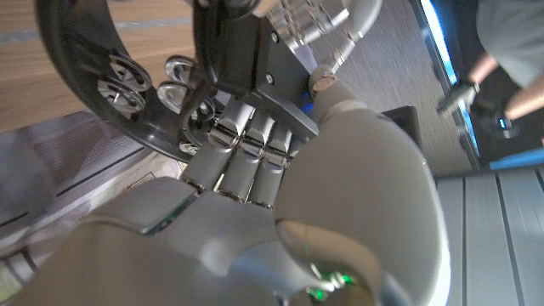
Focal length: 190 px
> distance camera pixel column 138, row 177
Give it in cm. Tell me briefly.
From the viewpoint of this photo, pixel column 138, row 177 is 48 centimeters away.
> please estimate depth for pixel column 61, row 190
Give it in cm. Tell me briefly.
In camera coordinates, pixel column 61, row 190 has a depth of 42 centimeters.
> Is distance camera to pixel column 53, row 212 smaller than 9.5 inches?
No.
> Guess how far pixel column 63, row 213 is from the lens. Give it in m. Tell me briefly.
Pixel column 63, row 213 has a depth from the camera of 0.42 meters.
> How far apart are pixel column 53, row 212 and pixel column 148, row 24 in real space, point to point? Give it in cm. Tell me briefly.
The real-world distance between pixel column 53, row 212 and pixel column 148, row 24 is approximately 43 centimeters.
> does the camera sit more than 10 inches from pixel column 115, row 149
Yes.
